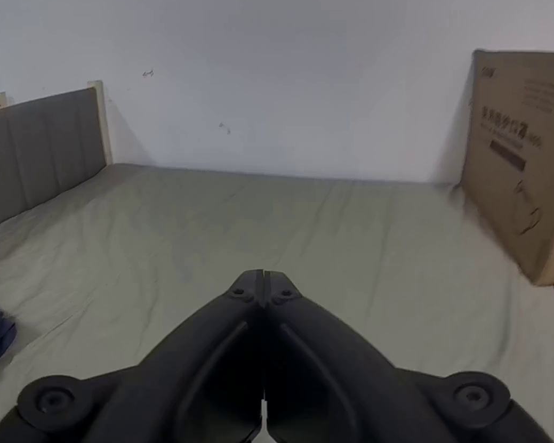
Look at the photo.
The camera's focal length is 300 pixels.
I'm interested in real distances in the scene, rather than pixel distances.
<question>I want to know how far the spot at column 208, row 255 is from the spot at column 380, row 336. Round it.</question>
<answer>0.41 m</answer>
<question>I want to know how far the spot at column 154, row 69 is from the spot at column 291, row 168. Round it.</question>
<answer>0.68 m</answer>
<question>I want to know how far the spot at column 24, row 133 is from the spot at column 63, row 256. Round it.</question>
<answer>0.50 m</answer>
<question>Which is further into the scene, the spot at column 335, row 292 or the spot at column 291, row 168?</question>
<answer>the spot at column 291, row 168</answer>
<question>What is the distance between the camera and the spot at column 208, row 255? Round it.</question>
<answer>0.70 m</answer>
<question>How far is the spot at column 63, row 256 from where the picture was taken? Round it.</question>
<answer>0.64 m</answer>
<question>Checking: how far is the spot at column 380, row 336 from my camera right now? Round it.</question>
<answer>0.49 m</answer>
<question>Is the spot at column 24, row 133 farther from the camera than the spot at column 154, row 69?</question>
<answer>no</answer>
